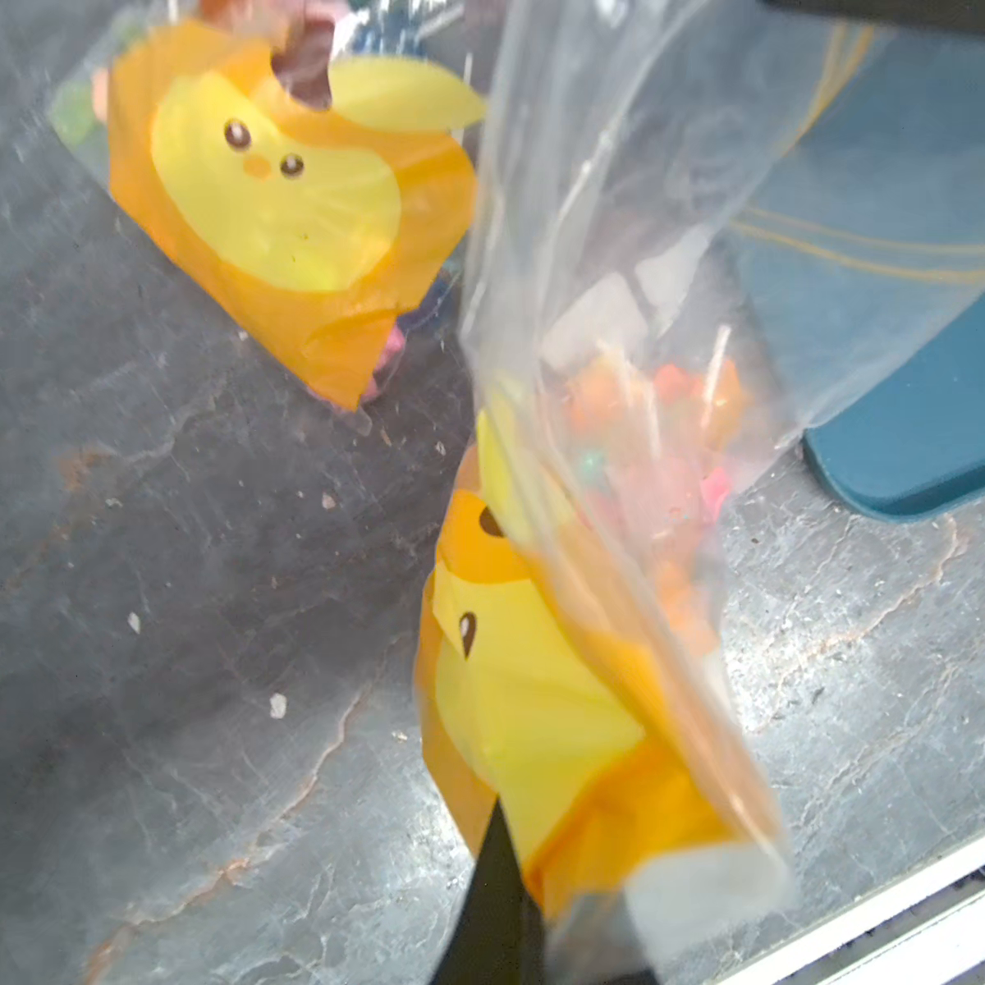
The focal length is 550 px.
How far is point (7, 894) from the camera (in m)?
0.191
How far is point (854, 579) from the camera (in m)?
0.223
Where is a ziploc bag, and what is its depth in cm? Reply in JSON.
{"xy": [294, 176], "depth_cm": 17.5}
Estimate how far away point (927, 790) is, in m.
0.218
